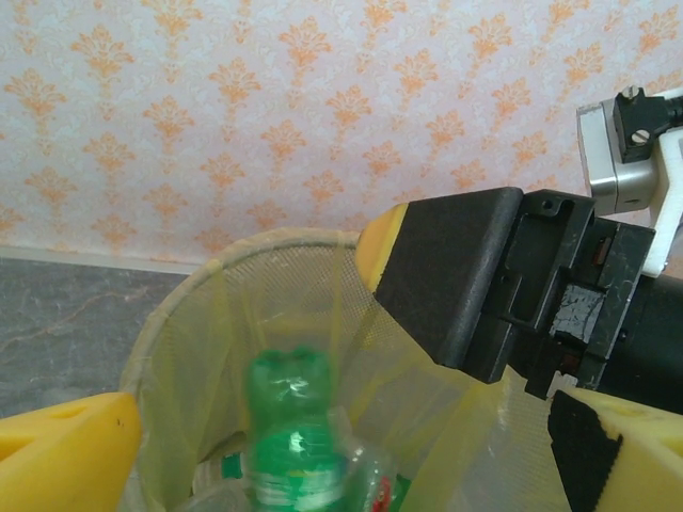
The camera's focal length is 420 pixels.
Question: The green bottle located at (x=294, y=427) nearer to the lens than the bin located at (x=171, y=320)? Return JSON.
Answer: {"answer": false}

Question: Pixel (x=478, y=297) nearer to the lens than pixel (x=54, y=355)? Return JSON.
Answer: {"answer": true}

Question: Pixel (x=235, y=399) nearer to the lens than pixel (x=125, y=292)? Return JSON.
Answer: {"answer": true}

